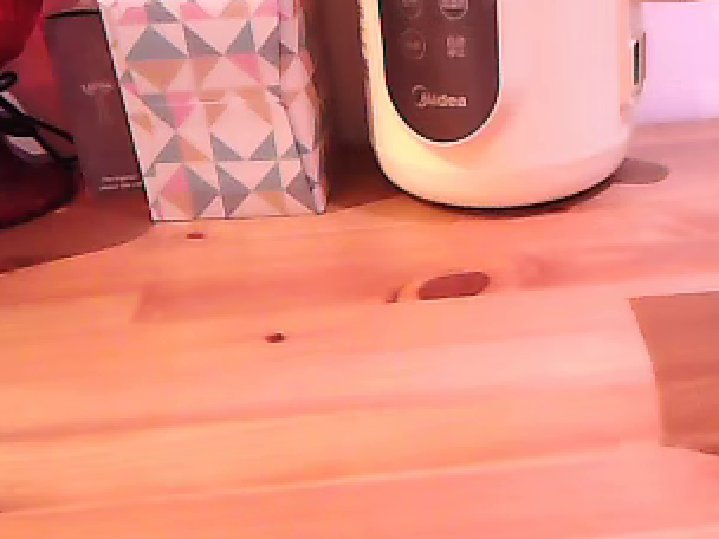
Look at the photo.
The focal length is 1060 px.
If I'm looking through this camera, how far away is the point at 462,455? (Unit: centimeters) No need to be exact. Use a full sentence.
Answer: The distance from the camera to the point at 462,455 comes out to 39 cm.
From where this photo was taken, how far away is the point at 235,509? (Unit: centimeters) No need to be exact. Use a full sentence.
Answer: From the lens, the point at 235,509 is about 37 cm away.
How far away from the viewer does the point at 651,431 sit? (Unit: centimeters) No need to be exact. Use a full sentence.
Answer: In this image, the depth of the point at 651,431 is roughly 38 cm.
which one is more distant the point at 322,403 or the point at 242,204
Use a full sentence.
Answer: Between the point at 242,204 and the point at 322,403, the one that lies farther from the camera is the point at 242,204.
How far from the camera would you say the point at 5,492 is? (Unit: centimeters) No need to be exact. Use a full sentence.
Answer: From the viewpoint of this photo, the point at 5,492 is 40 cm away.
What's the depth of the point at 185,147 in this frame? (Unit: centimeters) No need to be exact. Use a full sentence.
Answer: Along the camera's viewing axis, the point at 185,147 is 61 cm out.
